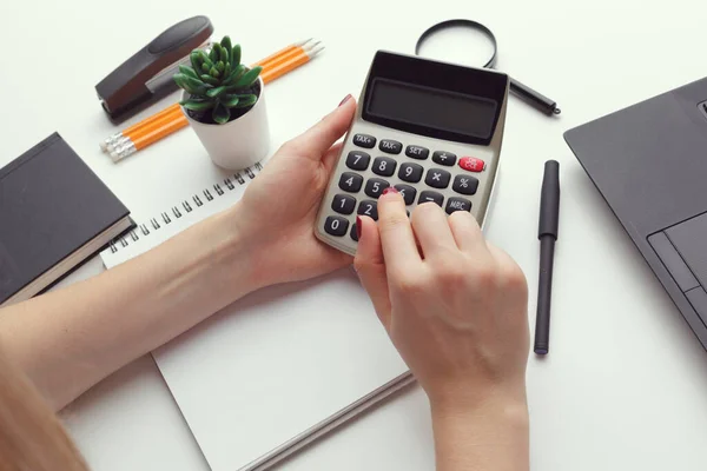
Distance of the spiral notebook @ (179, 217) relative to the orange pencil @ (176, 114)? I need it in meters. No need to be exact.

0.09 m

Work out how far the orange pencil @ (176, 114) is from the camera's viewpoint. I need it in meters. No need to be exact.

0.79 m

Estimate how far from the lens the spiral notebook @ (179, 217) is. I need it in meters. No need to be exact.

0.75 m

Give me the depth of the magnifying glass. I need it in meters. No need to be exact.

0.79 m

How much distance separates the camera from the black pen @ (546, 252)? I need it in meters. No need to be exact.

0.70 m

Tell me the distance from the viewpoint to the calculator. I need it in meters. No need to be exact.

0.72 m

Let me know the depth of the black stapler. I need it in meters. No need to be exact.

0.79 m

